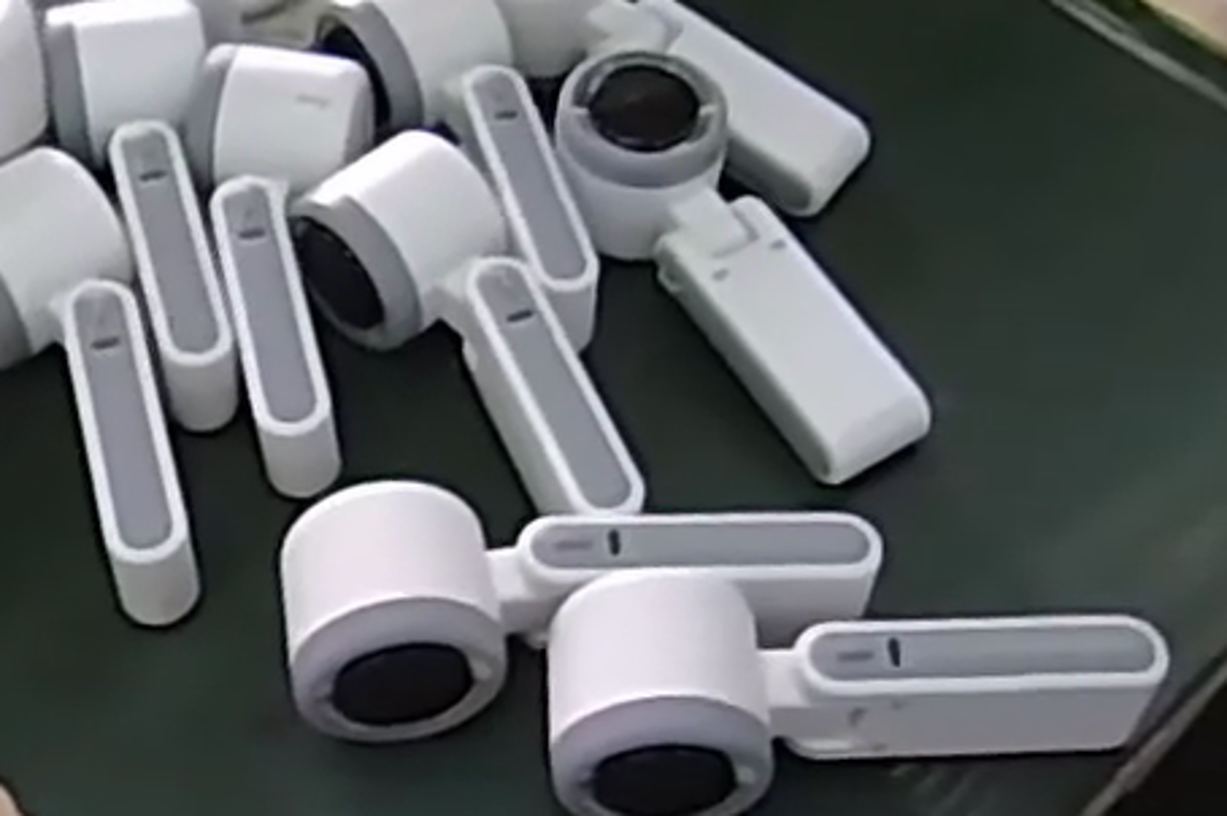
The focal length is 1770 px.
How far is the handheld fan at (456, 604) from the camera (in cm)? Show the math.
Opposite edges: (283, 612), (867, 612)
Actual size ≈ 16.6 cm
Size in the image = 867 - 283 = 584 px
Distance from the camera = focal length · actual size / size in the image = 1770 · 16.6 / 584 = 50.3 cm
